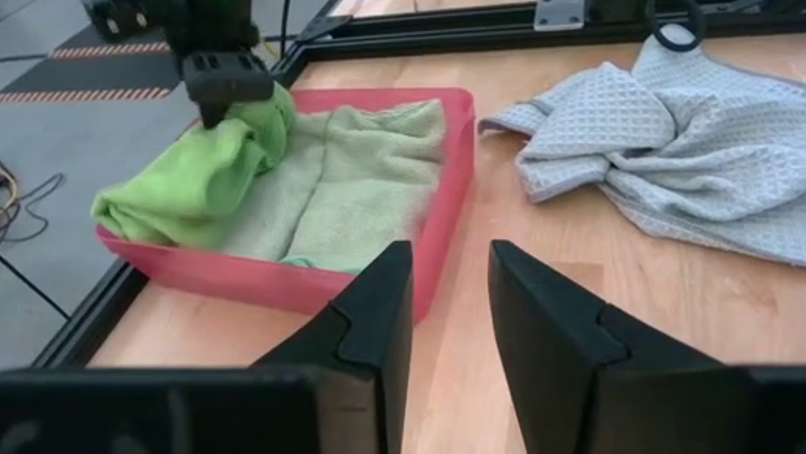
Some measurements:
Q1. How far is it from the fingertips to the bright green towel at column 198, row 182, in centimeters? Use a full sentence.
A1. Distance from the claw tips to the bright green towel at column 198, row 182 is estimated at 29.1 cm.

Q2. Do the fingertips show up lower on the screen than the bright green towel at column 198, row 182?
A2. Yes.

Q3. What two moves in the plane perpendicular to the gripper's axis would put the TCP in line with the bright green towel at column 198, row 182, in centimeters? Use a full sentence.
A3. The in-plane displacement from the gripper axis to the bright green towel at column 198, row 182 amounts to 15.8 cm to the left and 6.8 cm down.

